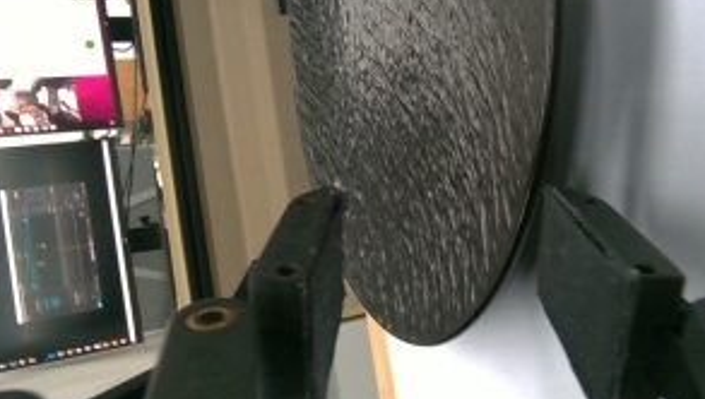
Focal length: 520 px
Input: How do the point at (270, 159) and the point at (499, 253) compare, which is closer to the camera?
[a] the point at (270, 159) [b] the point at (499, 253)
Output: b
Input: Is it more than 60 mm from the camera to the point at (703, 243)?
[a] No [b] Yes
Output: b
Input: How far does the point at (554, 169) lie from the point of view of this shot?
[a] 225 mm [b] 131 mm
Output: b
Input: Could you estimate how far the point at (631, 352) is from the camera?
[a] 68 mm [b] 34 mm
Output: a
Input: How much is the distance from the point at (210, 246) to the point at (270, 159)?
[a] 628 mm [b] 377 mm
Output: b
